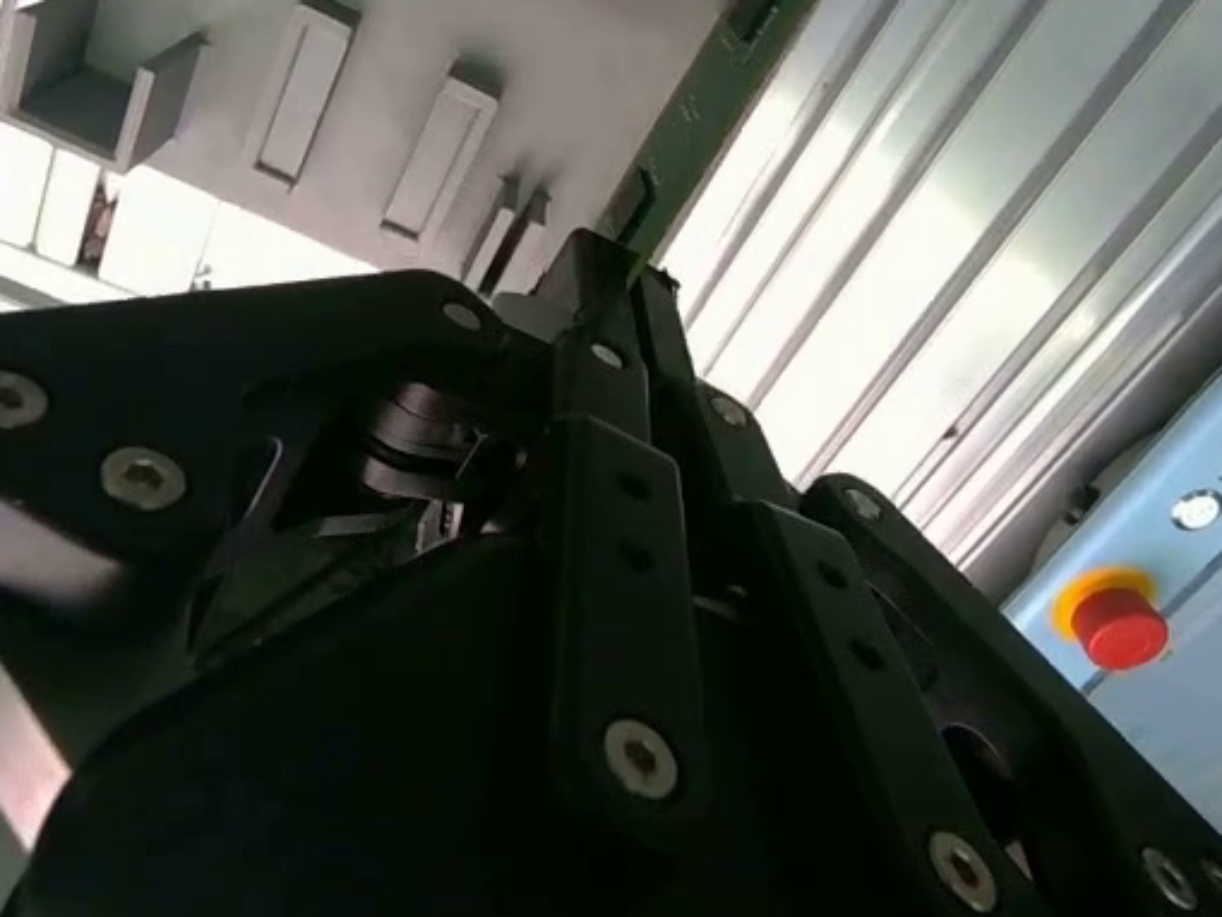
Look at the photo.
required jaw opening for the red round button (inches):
1.1
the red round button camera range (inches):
13.1
